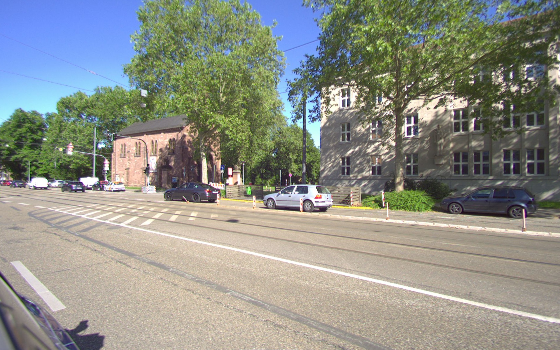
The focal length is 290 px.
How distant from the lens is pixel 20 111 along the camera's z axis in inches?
2976

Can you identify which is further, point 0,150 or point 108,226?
point 0,150

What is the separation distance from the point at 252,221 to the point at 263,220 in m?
0.62

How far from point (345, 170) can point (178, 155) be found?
25658 millimetres

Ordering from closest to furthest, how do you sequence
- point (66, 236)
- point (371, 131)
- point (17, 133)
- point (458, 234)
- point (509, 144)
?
point (66, 236) → point (458, 234) → point (509, 144) → point (371, 131) → point (17, 133)

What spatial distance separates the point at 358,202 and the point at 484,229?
9672mm

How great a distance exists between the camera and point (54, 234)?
8681 mm

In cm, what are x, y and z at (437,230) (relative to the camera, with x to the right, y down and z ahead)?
(558, 188, 1002)

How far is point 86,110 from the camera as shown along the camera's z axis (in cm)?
6409

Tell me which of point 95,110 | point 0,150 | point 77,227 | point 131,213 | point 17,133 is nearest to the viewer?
point 77,227

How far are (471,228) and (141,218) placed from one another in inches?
519

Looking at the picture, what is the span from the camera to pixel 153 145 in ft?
160

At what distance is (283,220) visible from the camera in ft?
40.9

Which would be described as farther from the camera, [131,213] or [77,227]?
[131,213]

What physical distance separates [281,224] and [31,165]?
91.3 m

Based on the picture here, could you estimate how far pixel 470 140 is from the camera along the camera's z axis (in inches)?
931

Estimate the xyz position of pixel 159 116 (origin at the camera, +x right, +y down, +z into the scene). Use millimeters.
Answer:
(-25601, -12345, 63971)

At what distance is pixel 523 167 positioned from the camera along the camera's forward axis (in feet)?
85.4

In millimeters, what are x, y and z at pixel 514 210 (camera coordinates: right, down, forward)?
(11201, 1658, 13627)

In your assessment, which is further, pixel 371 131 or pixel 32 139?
pixel 32 139

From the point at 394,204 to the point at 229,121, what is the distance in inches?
640

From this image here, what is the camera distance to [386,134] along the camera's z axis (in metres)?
27.6

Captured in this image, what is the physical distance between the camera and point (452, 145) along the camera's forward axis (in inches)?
961
